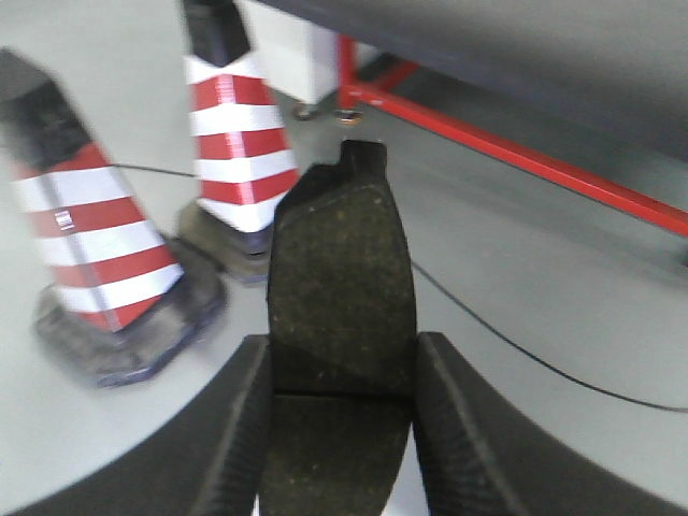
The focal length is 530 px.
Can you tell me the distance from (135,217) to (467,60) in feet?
2.45

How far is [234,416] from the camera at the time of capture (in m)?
0.09

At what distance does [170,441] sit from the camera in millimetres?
87

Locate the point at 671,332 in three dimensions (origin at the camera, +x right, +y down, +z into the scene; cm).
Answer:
(76.3, 21.3, 124.5)

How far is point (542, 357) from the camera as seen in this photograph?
1225 millimetres

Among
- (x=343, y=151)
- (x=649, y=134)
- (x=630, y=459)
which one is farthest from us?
(x=630, y=459)

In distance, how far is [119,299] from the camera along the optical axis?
1126 millimetres

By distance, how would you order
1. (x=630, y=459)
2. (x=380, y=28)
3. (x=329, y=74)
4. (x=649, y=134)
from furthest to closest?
(x=329, y=74), (x=630, y=459), (x=380, y=28), (x=649, y=134)

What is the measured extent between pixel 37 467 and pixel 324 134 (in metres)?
1.21

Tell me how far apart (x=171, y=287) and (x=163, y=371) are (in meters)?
0.19

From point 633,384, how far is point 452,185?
718 millimetres

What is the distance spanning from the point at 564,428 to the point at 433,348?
1154 millimetres

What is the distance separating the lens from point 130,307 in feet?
3.80

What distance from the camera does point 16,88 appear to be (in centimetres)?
82.0

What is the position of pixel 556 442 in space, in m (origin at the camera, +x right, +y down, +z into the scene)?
(0.034, 0.032, 0.084)

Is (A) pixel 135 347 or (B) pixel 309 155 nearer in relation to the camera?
(A) pixel 135 347

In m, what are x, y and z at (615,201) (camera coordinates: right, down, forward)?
(0.736, -0.107, 1.446)

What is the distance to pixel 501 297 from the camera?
1.34 meters

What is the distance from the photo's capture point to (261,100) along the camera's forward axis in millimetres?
1168

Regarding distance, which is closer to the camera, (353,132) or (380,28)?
(380,28)

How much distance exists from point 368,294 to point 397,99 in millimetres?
1627

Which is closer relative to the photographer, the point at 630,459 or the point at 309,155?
the point at 630,459

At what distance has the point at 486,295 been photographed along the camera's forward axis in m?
1.34
